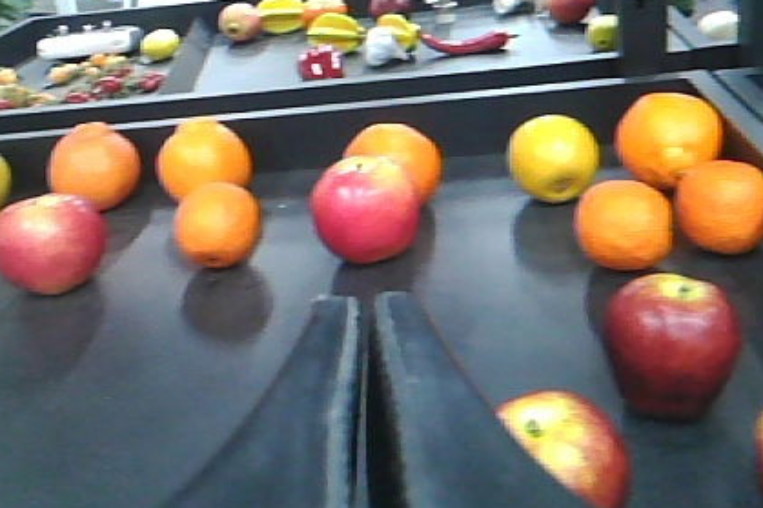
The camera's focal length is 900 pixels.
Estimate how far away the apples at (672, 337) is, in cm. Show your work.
Physical size ≈ 8.4 cm
Endpoints: (672, 275), (672, 419)
Size in pixels = 419 - 275 = 144 px
Distance = focal length * physical size / size in pixels = 900 * 8.4 / 144 = 52.5 cm
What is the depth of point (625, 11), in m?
0.992
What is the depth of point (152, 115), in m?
1.165
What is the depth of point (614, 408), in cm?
56.7
